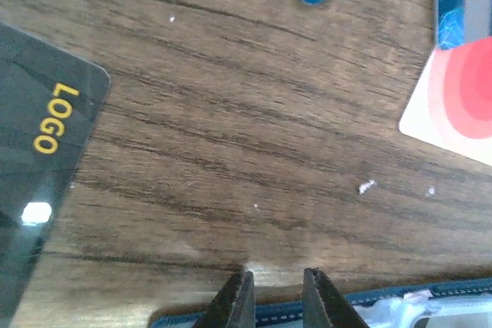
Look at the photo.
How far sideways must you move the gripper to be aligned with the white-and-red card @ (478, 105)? 6.2 centimetres to the right.
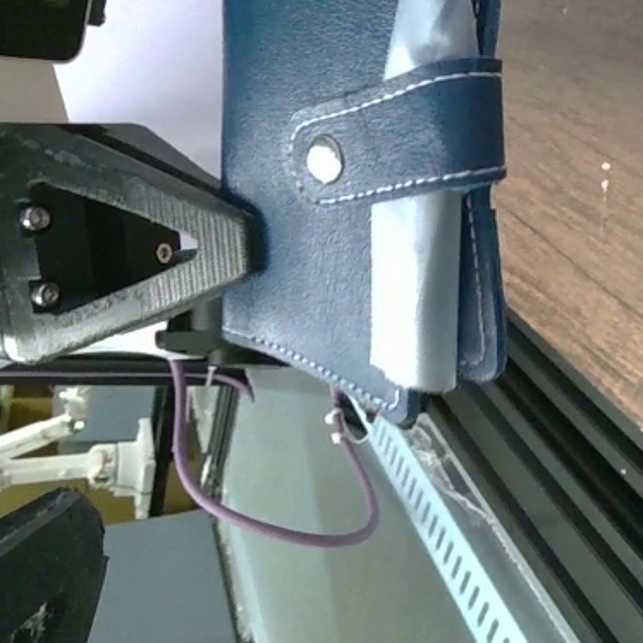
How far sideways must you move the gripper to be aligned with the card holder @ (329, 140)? 1.5 centimetres to the left.
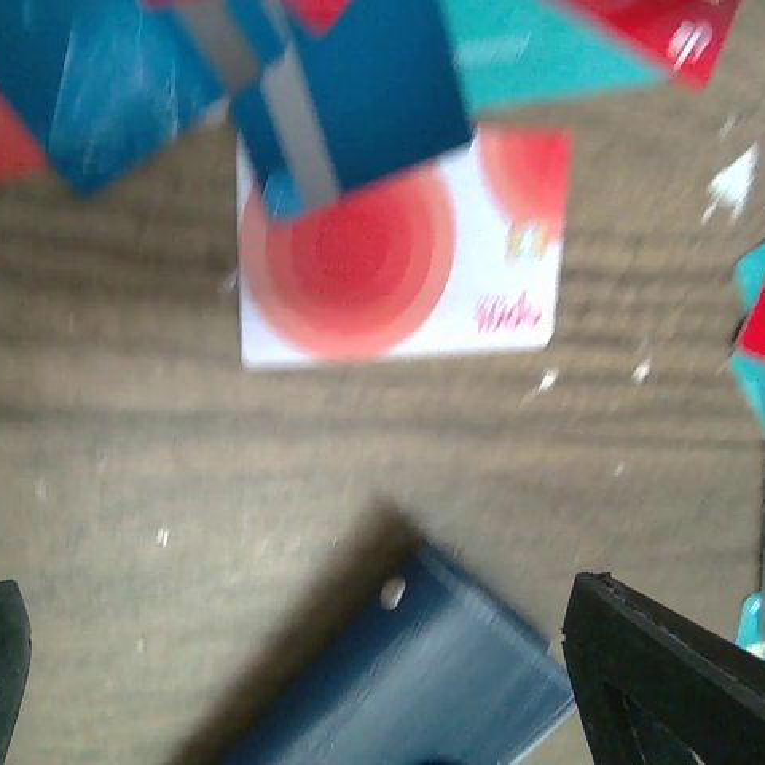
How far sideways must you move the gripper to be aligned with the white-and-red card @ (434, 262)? 3.4 centimetres to the right.
